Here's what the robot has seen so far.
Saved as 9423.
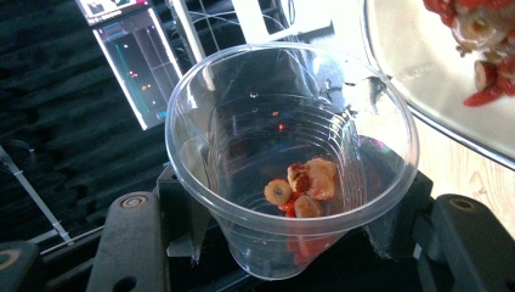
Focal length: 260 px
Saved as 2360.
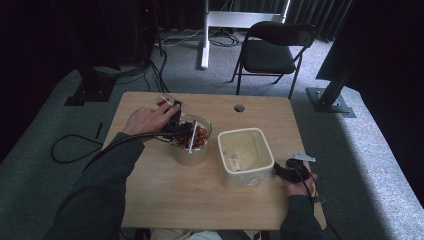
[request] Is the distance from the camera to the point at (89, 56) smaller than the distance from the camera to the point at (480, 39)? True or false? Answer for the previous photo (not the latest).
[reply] false
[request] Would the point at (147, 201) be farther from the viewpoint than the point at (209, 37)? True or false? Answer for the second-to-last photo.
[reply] false
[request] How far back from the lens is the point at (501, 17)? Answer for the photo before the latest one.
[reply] around 0.08 m
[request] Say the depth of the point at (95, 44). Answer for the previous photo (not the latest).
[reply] around 1.73 m
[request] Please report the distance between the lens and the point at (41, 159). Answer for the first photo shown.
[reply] around 1.92 m
